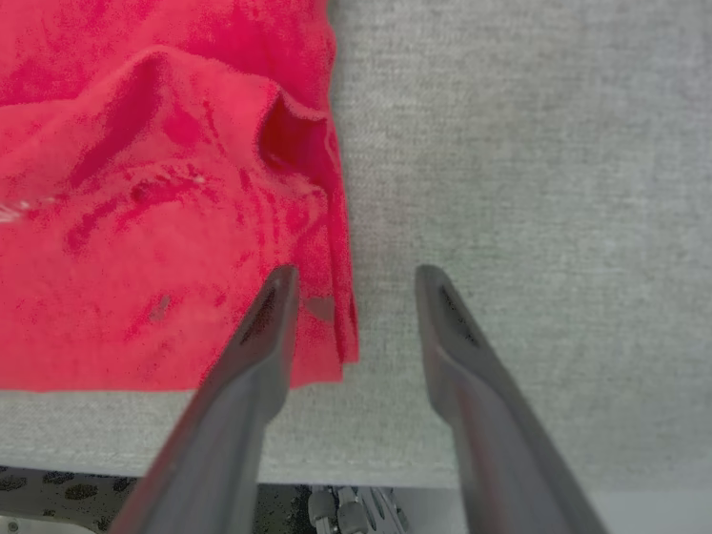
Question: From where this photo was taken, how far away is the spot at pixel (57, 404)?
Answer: Approximately 13.1 cm.

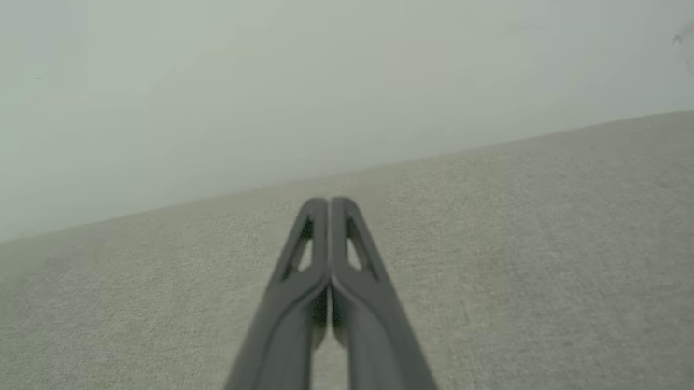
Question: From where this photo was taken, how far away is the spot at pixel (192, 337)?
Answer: Approximately 29.8 cm.

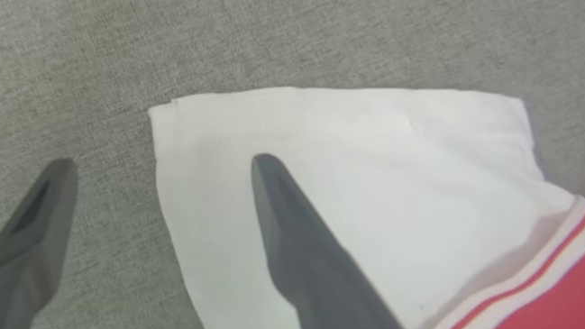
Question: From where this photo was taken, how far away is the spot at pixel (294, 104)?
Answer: Approximately 16.4 cm.

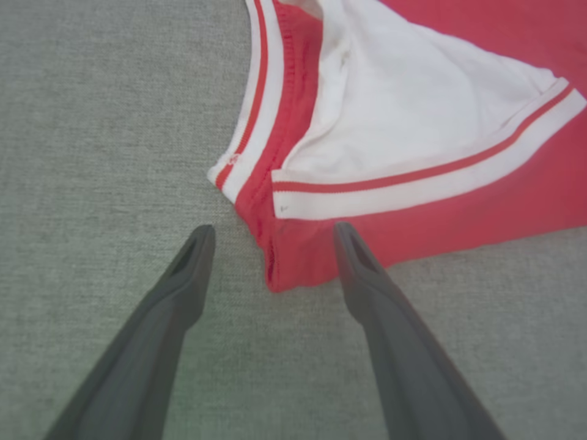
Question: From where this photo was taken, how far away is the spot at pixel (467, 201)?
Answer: Approximately 12.7 cm.

